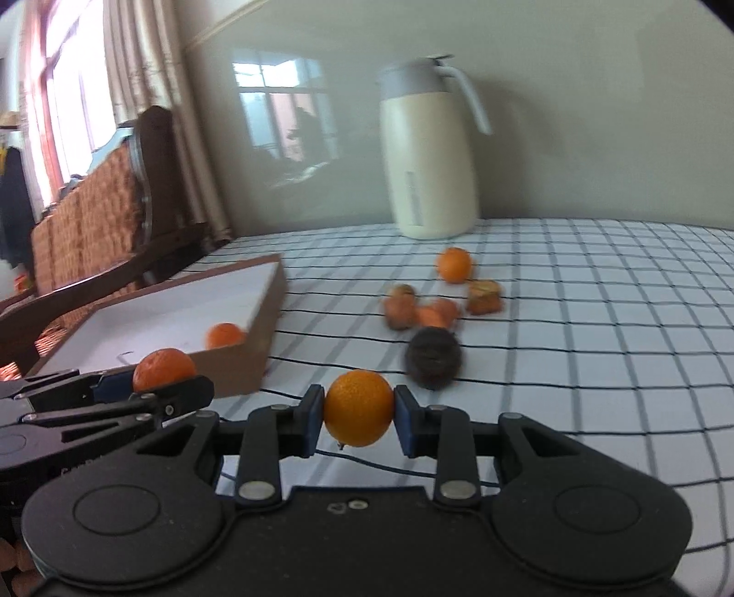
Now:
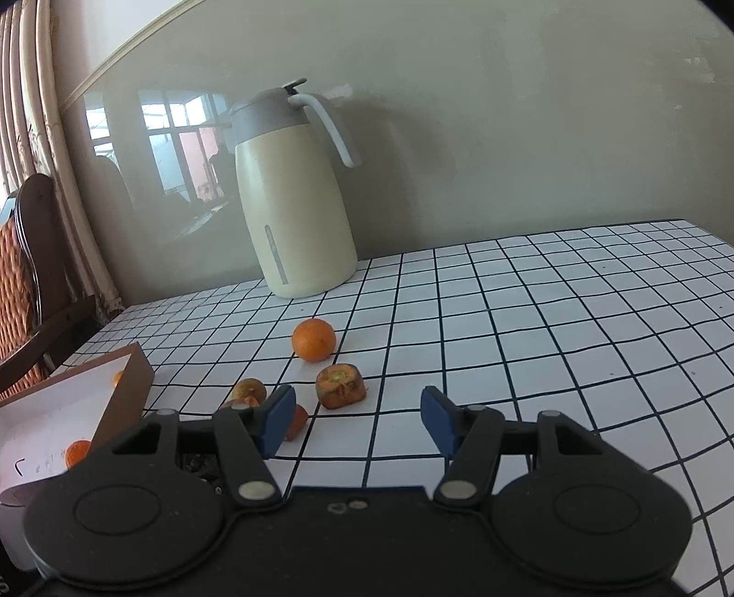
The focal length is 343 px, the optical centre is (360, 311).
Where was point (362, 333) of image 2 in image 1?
[488, 269]
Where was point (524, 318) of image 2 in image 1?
[619, 275]
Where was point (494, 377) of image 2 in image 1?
[599, 309]
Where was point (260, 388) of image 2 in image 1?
[413, 293]
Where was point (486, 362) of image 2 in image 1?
[592, 299]
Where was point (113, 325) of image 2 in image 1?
[224, 251]
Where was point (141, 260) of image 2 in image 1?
[259, 196]
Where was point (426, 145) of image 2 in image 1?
[543, 128]
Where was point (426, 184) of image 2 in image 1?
[540, 162]
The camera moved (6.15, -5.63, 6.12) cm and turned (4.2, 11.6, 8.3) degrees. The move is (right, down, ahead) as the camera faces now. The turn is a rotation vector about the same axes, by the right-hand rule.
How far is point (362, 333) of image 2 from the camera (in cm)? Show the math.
Match in image 1: (488, 269)
Lens distortion: too large to triangulate
Depth by eye ≈ 32.9 cm
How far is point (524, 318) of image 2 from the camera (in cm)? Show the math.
Match in image 1: (619, 275)
Lens distortion: too large to triangulate
Depth by eye ≈ 28.0 cm
